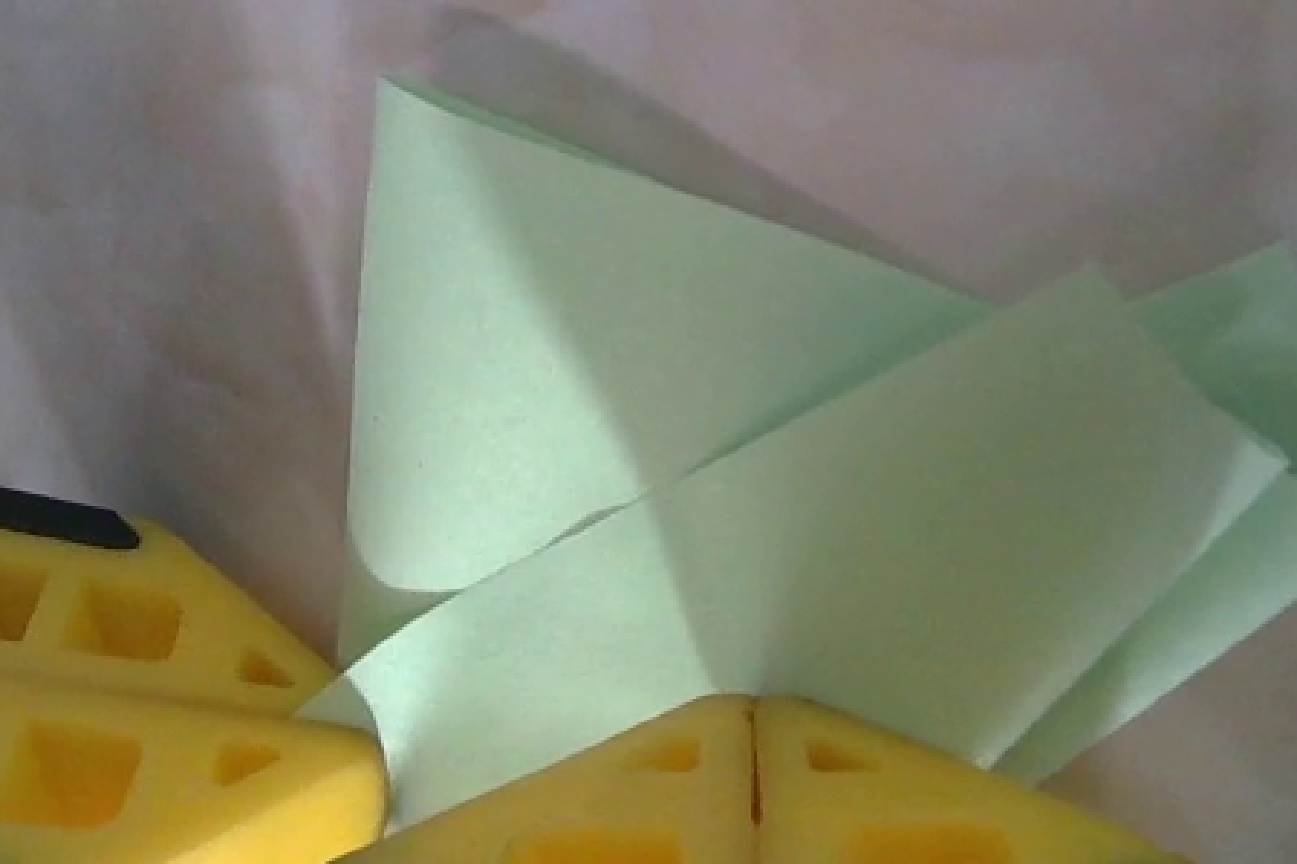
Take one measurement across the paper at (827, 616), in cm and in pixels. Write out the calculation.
Real span ≈ 2.3 cm
Edge pixels: (739, 448), (884, 724)
Span in pixels = √((884 − 739)² + (724 − 448)²) = 312 px
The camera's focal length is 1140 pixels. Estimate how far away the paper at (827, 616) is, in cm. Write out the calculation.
Distance = focal length × real span / span in pixels = 1140 × 2.3 / 312 = 8.4 cm
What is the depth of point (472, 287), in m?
0.100
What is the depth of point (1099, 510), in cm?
7.4
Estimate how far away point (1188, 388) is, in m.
0.069
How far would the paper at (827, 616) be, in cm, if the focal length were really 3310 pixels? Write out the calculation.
Distance = focal length × real span / span in pixels = 3310 × 2.3 / 312 = 24.4 cm
